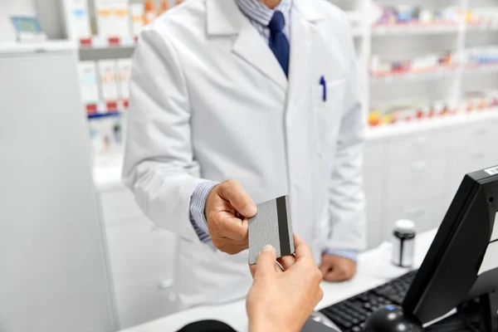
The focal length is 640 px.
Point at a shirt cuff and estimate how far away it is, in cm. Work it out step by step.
Position in the image: (200, 210)
Edges: (200, 240), (202, 183)
Size in pixels = √((202 - 200)² + (240 - 183)²) = 57 px
Actual size ≈ 9.0 cm
Depth = focal length × actual size / size in pixels = 640 × 9.0 / 57 = 101.1 cm
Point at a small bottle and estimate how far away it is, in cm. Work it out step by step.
Position in the image: (403, 243)
Edges: (402, 266), (404, 220)
Size in pixels = √((404 - 402)² + (266 - 220)²) = 46 px
Actual size ≈ 9.2 cm
Depth = focal length × actual size / size in pixels = 640 × 9.2 / 46 = 128.0 cm
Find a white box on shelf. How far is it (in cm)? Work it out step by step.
Position in the image: (89, 82)
Edges: (86, 61), (90, 103)
Size in pixels = √((90 - 86)² + (103 - 61)²) = 42 px
Actual size ≈ 12.2 cm
Depth = focal length × actual size / size in pixels = 640 × 12.2 / 42 = 185.9 cm
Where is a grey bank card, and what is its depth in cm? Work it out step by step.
Position in the image: (271, 228)
Edges: (255, 263), (282, 196)
Size in pixels = √((282 - 255)² + (263 - 196)²) = 72 px
Actual size ≈ 10.2 cm
Depth = focal length × actual size / size in pixels = 640 × 10.2 / 72 = 90.7 cm
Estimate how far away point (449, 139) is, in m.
2.435
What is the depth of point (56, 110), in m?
1.561
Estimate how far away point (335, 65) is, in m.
1.247
